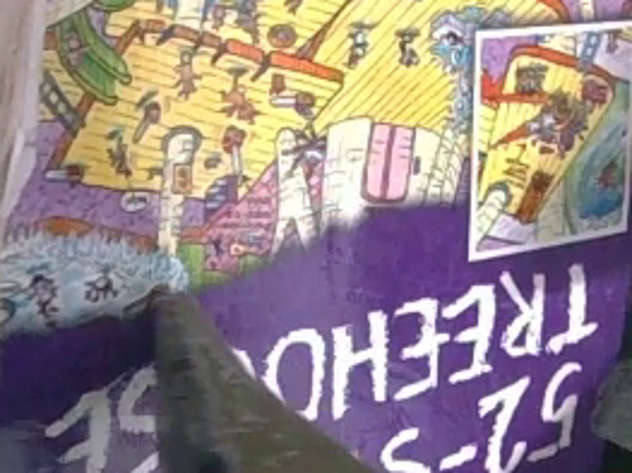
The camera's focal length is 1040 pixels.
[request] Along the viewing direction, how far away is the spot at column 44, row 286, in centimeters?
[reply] 13.1
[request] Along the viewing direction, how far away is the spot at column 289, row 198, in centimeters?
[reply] 15.3
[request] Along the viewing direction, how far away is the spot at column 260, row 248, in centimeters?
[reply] 15.1
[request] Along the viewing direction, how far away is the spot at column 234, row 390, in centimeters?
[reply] 10.4
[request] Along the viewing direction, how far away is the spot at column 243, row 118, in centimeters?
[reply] 14.5
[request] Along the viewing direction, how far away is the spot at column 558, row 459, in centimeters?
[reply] 20.1
